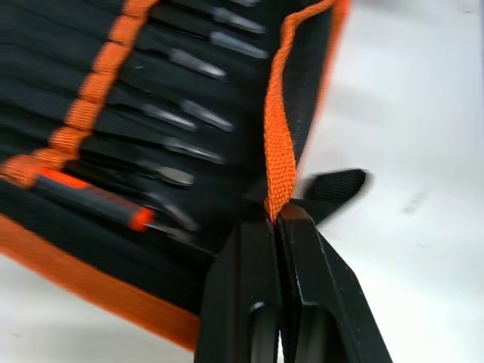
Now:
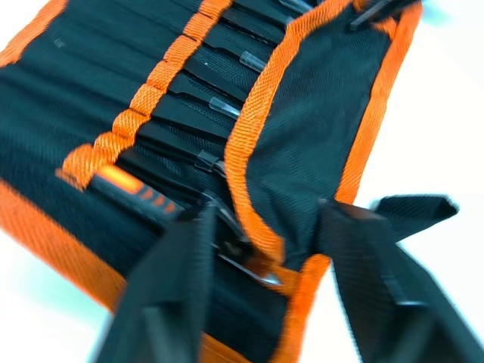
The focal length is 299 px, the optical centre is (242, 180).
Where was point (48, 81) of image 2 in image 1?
out of view
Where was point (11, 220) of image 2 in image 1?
out of view
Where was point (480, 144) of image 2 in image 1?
[345, 60]
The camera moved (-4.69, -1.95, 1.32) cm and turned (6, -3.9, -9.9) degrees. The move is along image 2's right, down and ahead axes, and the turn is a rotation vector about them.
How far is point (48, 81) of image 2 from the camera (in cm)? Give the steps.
In image 1: out of view, so can't triangulate
Depth: about 12.5 cm
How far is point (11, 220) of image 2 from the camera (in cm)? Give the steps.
In image 1: out of view, so can't triangulate
Depth: about 10.3 cm
